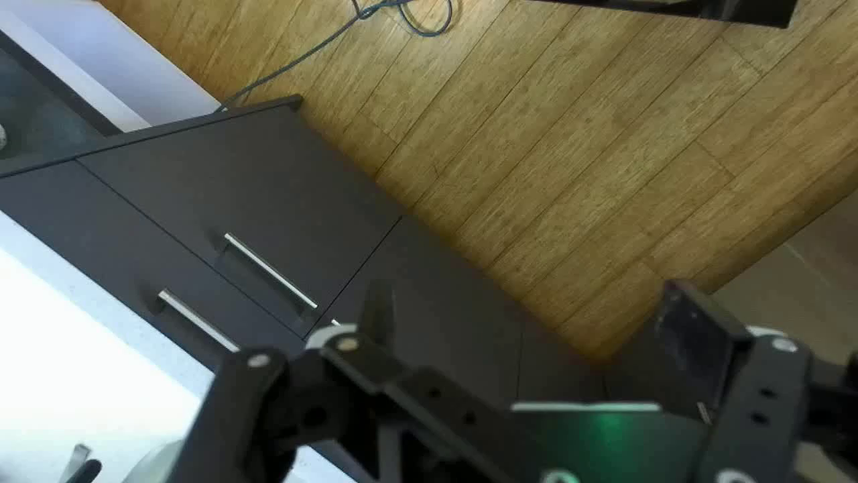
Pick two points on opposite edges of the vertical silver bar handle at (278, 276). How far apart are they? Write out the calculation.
Actual span ≈ 18.3 cm
Opposite edges: (224, 234), (317, 306)
Apparent span = √((317 − 224)² + (306 − 234)²) = 118 px
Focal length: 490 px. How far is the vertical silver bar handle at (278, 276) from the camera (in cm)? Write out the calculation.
Depth = focal length × actual span / apparent span = 490 × 18.3 / 118 = 76.0 cm
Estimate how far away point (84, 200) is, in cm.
65.0
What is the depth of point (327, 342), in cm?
11.7
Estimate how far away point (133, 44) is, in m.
1.361
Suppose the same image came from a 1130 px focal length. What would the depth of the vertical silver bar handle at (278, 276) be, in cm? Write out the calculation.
Depth = focal length × actual span / apparent span = 1130 × 18.3 / 118 = 175.2 cm
